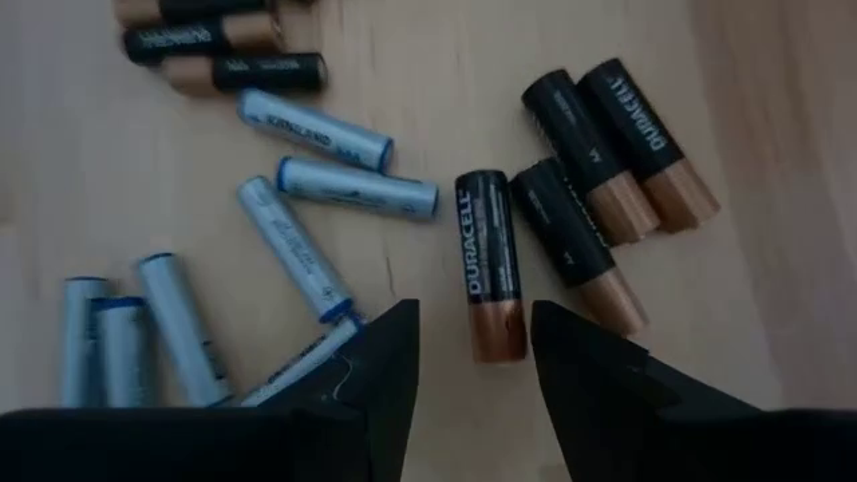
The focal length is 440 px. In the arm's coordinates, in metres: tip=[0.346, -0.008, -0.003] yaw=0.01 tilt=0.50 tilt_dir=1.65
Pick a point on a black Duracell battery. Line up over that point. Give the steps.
Black Duracell battery: at (492, 280)
Going straight down, the gripper lands at: (474, 318)
Offset right in the image ≈ 0.004 m
Offset up in the image ≈ 0.009 m
Image right, in the arm's axes = (cos(yaw), sin(yaw)) = (cos(0.01), sin(0.01)) = (1.000, 0.010)
Image up, in the arm's axes = (-sin(yaw), cos(yaw)) = (-0.010, 1.000)
Move = offset right * image right + offset up * image up = 0.004 * (1.000, 0.010) + 0.009 * (-0.010, 1.000) = (0.004, 0.009) m
New position = tip + move = (0.346, -0.008) + (0.004, 0.009) = (0.350, 0.001) m
Length of the move = sqrt(0.004^2 + 0.009^2) = 0.010 m
Lined up to begin with (within 0.02 m)? 0.010 < 0.02, so yes
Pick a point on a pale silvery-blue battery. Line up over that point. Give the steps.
Pale silvery-blue battery: at (319, 181)
Going straight down, the gripper lands at: (474, 318)
Offset right in the image ≈ -0.041 m
Offset up in the image ≈ 0.035 m
Image right, in the arm's axes = (cos(yaw), sin(yaw)) = (cos(0.01), sin(0.01)) = (1.000, 0.010)
Image up, in the arm's axes = (-sin(yaw), cos(yaw)) = (-0.010, 1.000)
Move = offset right * image right + offset up * image up = -0.041 * (1.000, 0.010) + 0.035 * (-0.010, 1.000) = (-0.041, 0.035) m
New position = tip + move = (0.346, -0.008) + (-0.041, 0.035) = (0.305, 0.027) m
Length of the move = sqrt((-0.041)^2 + 0.035^2) = 0.054 m
Lined up to begin with (within 0.02 m)? 0.054 >= 0.02, so no
